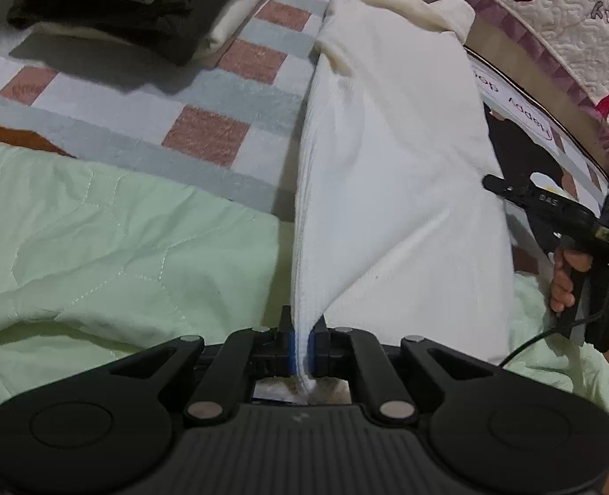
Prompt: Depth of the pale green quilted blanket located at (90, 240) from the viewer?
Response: Roughly 0.19 m

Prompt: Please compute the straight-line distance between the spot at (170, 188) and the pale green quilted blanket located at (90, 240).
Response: Roughly 0.07 m

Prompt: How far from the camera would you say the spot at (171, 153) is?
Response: Roughly 0.26 m

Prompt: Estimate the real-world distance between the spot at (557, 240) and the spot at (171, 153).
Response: Roughly 0.54 m

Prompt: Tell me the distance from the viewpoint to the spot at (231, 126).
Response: Roughly 0.29 m

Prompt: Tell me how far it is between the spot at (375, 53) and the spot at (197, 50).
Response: Roughly 0.22 m

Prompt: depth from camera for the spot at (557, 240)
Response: Roughly 0.41 m

